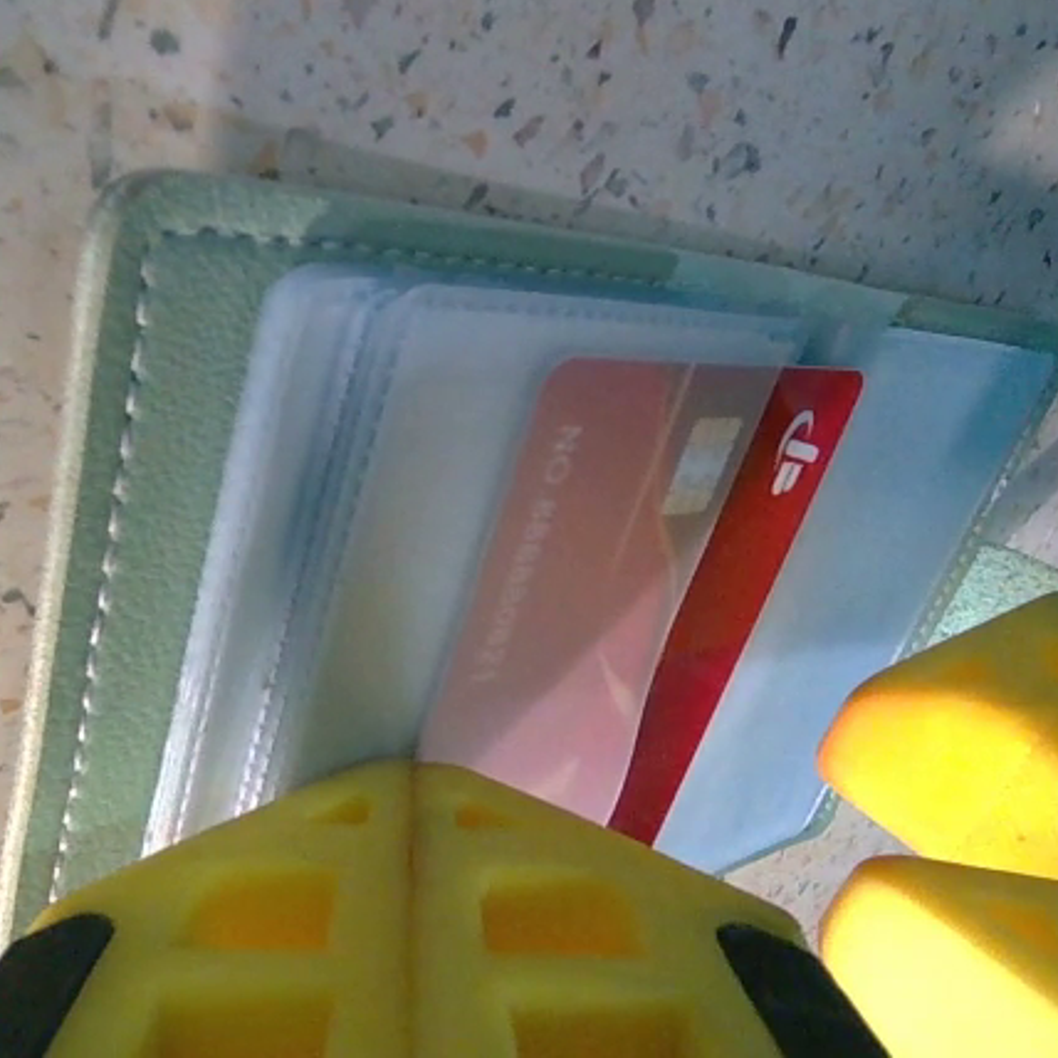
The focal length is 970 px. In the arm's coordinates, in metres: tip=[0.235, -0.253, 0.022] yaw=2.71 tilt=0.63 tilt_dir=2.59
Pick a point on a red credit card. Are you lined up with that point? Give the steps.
Red credit card: pixel (802, 426)
Spot straight below the gripper: (341, 736)
Offset right in the picture ≈ 0.054 m
Offset up in the picture ≈ 0.025 m
Picture right, in the arm's axes = (cos(yaw), sin(yaw)) = (cos(2.71), sin(2.71)) = (-0.908, 0.418)
Picture up, in the arm's axes = (-sin(yaw), cos(yaw)) = (-0.418, -0.908)
Move = offset right × picture right + offset up × picture up = 0.054 × (-0.908, 0.418) + 0.025 × (-0.418, -0.908) = (-0.059, 0.000) m
Goal = tip + move = (0.235, -0.253) + (-0.059, 0.000) = (0.176, -0.253) m
Length of the move = √((-0.059)² + 0.000²) = 0.059 m
Lined up (within 0.02 m)? 0.059 ≥ 0.02, so no
